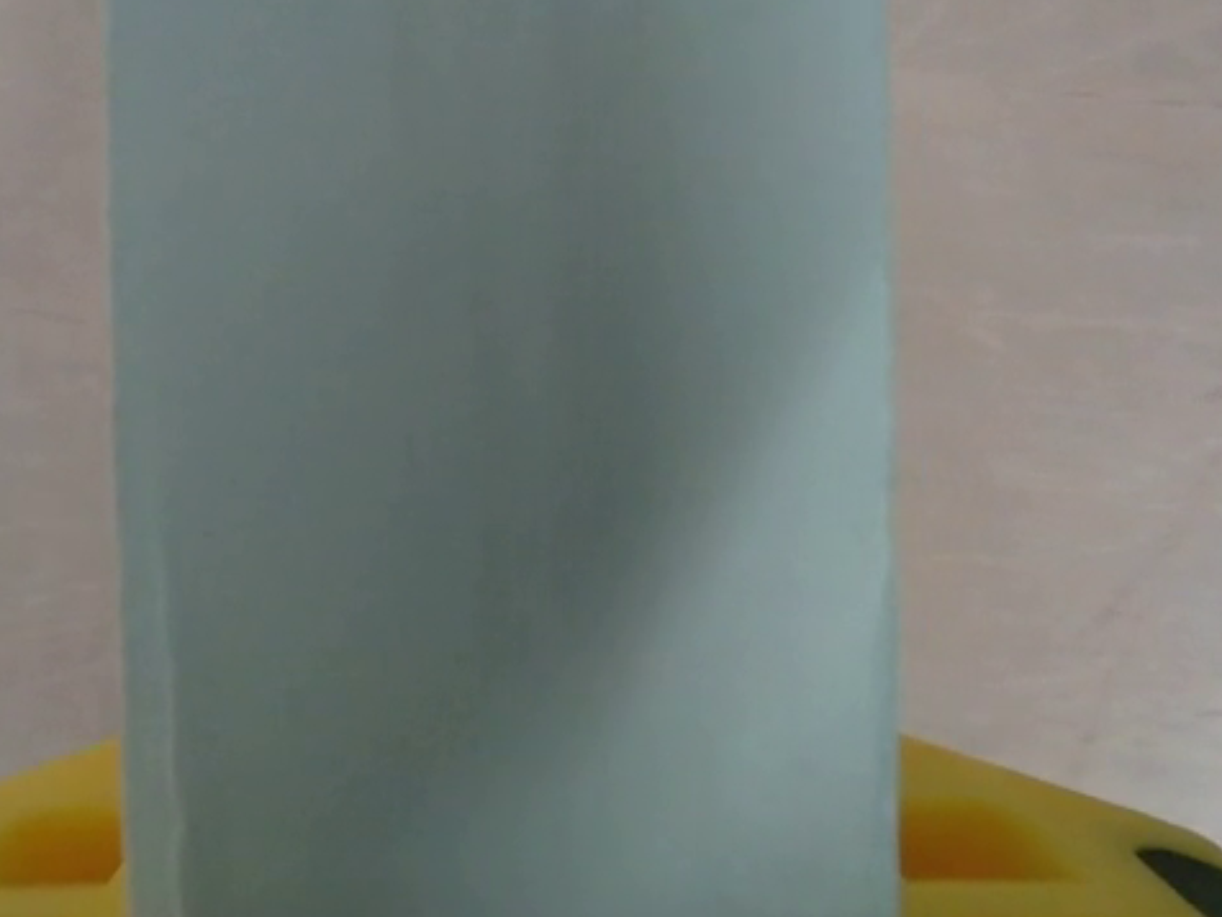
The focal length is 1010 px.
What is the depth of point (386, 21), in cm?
5.3
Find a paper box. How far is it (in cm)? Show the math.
Pixel: (499, 340)
Opposite edges: (115, 371), (890, 357)
Size in the image = sqrt((890 - 115)^2 + (371 - 357)^2) = 775 px
Actual size ≈ 4.0 cm
Depth = focal length * actual size / size in the image = 1010 * 4.0 / 775 = 5.2 cm
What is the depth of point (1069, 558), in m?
0.138
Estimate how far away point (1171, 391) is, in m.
0.133
